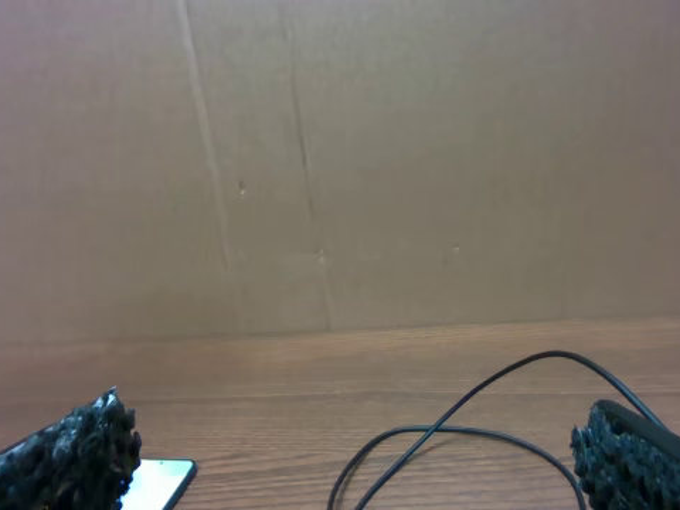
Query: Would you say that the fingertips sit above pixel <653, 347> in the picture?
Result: No.
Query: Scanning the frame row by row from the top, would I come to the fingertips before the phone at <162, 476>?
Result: Yes.
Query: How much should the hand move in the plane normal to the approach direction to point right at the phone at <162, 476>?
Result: Left 19.1 centimetres; down 29.8 centimetres.
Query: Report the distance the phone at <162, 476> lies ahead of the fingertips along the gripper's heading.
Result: 23.0 centimetres.
